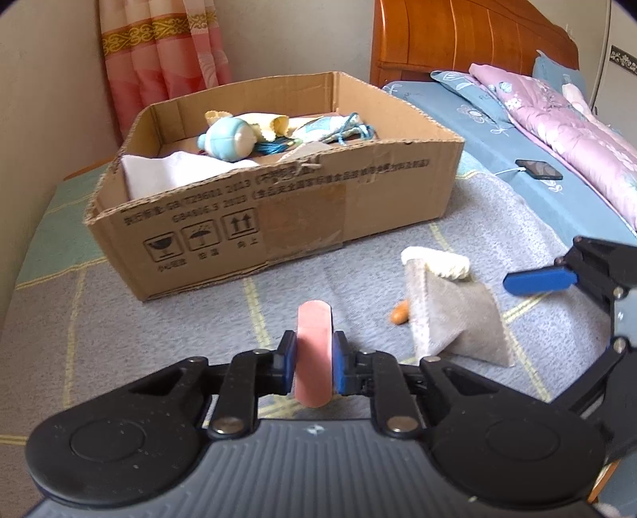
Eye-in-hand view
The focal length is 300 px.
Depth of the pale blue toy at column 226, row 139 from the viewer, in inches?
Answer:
9.6 inches.
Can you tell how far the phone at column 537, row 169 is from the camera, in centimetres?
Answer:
55.6 centimetres.
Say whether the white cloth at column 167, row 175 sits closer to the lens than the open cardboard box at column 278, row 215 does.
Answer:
No.
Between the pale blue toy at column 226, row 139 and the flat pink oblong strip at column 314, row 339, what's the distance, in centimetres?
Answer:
19.5 centimetres.
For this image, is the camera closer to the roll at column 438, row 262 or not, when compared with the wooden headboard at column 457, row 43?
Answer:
Yes.
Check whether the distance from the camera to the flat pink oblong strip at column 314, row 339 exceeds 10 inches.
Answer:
No.
